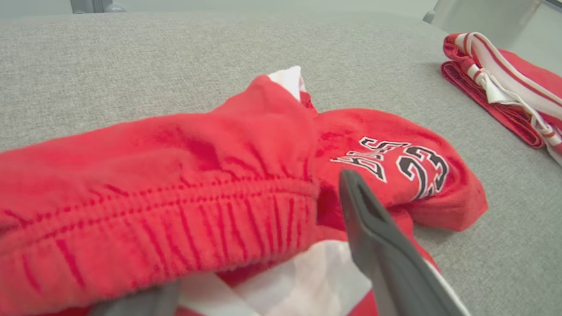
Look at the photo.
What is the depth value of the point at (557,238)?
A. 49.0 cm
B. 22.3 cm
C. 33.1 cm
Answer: B.
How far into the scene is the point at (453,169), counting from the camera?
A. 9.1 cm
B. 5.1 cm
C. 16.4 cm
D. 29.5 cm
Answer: C.
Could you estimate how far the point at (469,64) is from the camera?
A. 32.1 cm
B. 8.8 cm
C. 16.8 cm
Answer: A.
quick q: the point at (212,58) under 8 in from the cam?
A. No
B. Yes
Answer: A.
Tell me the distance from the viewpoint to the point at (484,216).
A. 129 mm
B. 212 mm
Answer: B.
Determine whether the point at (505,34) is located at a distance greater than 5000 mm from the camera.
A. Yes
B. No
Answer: B.
